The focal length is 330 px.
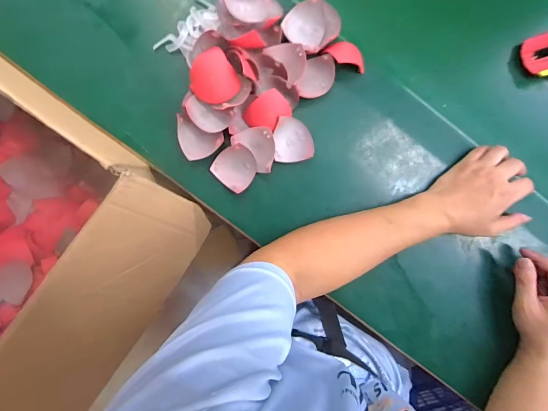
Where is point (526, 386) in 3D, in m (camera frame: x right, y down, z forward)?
(0.340, 0.242, 0.439)

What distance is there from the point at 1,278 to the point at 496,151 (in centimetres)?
70.0

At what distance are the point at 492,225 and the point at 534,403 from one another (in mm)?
243

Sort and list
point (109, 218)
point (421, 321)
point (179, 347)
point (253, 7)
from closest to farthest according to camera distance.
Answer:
point (179, 347) < point (109, 218) < point (253, 7) < point (421, 321)

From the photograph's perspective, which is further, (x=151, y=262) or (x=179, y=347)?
(x=151, y=262)

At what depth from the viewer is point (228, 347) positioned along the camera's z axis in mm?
271

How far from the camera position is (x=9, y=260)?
48.7 centimetres

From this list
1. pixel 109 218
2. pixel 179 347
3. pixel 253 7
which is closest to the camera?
pixel 179 347

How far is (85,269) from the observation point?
1.261ft

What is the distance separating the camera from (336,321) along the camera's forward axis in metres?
0.470

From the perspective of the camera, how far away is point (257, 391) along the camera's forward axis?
0.821ft

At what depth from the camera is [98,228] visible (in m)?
0.371

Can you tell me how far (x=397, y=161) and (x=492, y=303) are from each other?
0.243 metres

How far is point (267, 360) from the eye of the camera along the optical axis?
0.287 meters

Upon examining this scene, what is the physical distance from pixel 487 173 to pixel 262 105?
0.996 feet

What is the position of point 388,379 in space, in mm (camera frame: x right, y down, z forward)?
(158, 239, 457)

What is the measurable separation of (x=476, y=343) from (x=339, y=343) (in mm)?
192

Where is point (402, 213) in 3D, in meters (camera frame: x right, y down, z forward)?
(0.165, 0.010, 0.417)

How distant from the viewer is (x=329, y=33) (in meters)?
0.427

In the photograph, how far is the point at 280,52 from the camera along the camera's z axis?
42.9 centimetres

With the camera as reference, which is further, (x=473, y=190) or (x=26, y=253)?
(x=26, y=253)

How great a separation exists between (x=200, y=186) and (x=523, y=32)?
60.3 cm

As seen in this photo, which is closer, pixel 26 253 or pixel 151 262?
pixel 151 262
